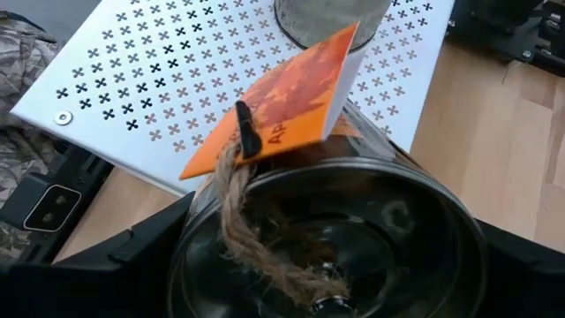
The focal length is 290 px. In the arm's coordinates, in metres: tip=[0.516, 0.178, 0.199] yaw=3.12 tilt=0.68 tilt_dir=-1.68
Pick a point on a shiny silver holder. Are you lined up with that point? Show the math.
Shiny silver holder: pixel (327, 234)
Spot straight below the gripper: (308, 206)
Gap right in the image ≈ -0.001 m
Gap up in the image ≈ -0.012 m
Image right, in the arm's axes = (cos(yaw), sin(yaw)) = (cos(3.12), sin(3.12)) = (-1.000, 0.022)
Image up, in the arm's axes = (-sin(yaw), cos(yaw)) = (-0.022, -1.000)
Move = gap right × image right + gap up × image up = -0.001 × (-1.000, 0.022) + (-0.012) × (-0.022, -1.000) = (0.001, 0.012) m
Goal = tip + move = (0.516, 0.178) + (0.001, 0.012) = (0.517, 0.190) m
Length of the move = √(0.001² + 0.012²) = 0.012 m
Lined up (within 0.02 m)? 0.012 < 0.02, so yes
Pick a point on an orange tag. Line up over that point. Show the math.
Orange tag: pixel (278, 101)
Spot straight below the gripper: (308, 206)
Gap right in the image ≈ -0.014 m
Gap up in the image ≈ 0.027 m
Image right, in the arm's axes = (cos(yaw), sin(yaw)) = (cos(3.12), sin(3.12)) = (-1.000, 0.022)
Image up, in the arm's axes = (-sin(yaw), cos(yaw)) = (-0.022, -1.000)
Move = gap right × image right + gap up × image up = -0.014 × (-1.000, 0.022) + 0.027 × (-0.022, -1.000) = (0.013, -0.027) m
Goal = tip + move = (0.516, 0.178) + (0.013, -0.027) = (0.529, 0.151) m
Length of the move = √(0.013² + (-0.027)²) = 0.030 m
Lined up to begin with (within 0.02 m)? 0.030 ≥ 0.02, so no
